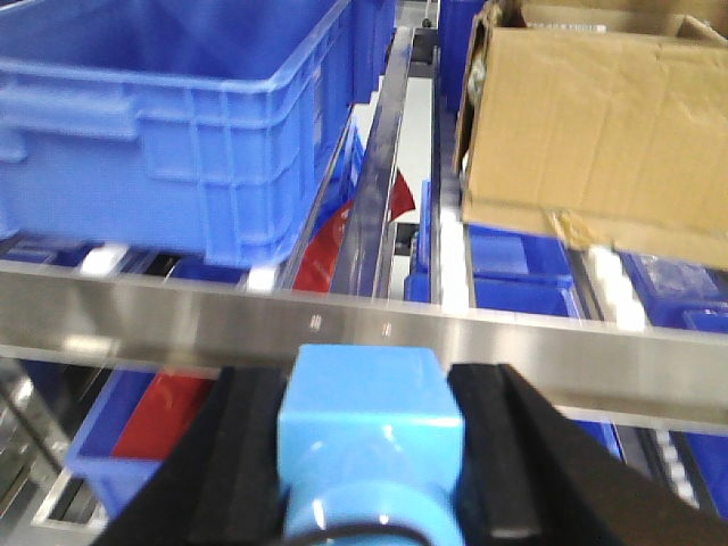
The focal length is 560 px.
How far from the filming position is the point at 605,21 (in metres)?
0.753

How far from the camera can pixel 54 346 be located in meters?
0.505

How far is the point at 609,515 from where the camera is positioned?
0.230 ft

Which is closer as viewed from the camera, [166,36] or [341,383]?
[341,383]

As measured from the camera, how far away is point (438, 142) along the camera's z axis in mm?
742

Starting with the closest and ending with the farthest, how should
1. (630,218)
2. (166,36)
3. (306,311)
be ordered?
(306,311), (630,218), (166,36)

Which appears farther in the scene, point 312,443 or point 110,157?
point 110,157

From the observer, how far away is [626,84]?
47.0 cm

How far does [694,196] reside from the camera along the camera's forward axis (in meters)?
0.524

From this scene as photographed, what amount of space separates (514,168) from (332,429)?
0.456 meters

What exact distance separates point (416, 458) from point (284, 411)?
23 millimetres

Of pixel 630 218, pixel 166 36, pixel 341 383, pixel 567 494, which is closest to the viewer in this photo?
pixel 567 494

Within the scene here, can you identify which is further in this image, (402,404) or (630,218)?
(630,218)

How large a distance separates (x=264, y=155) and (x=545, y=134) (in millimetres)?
249

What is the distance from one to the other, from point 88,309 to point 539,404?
46.5 centimetres

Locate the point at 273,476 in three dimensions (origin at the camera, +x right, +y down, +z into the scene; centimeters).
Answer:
(-1.4, 3.4, 8.8)

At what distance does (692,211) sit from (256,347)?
415mm

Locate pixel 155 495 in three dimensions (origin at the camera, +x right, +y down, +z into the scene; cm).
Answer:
(-2.9, 3.4, 8.0)

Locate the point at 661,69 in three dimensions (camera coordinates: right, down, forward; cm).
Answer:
(23.2, -14.3, 44.0)

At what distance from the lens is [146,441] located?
848mm

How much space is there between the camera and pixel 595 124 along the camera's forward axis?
506 mm

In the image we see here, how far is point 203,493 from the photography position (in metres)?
0.081
